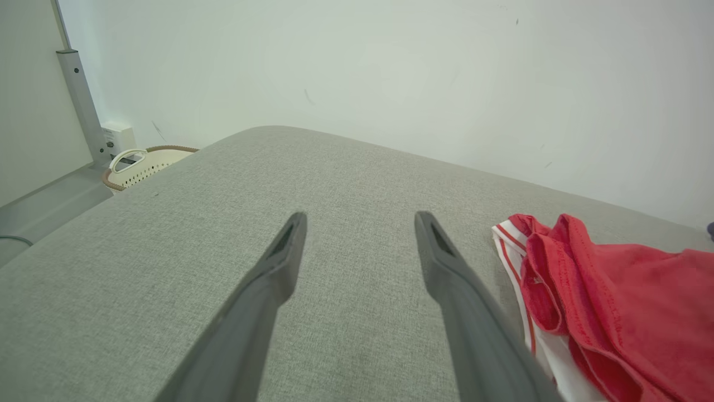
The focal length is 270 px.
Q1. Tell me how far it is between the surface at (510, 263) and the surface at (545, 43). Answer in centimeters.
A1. ~47.3 cm

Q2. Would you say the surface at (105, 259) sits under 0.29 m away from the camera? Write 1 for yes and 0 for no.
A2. 1

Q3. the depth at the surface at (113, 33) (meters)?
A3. ~0.628 m

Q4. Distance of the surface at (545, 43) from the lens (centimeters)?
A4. ~46.9 cm

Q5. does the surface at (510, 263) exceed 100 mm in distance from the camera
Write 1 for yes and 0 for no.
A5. 1

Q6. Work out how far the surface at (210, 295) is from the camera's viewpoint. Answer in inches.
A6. ~7.3 in

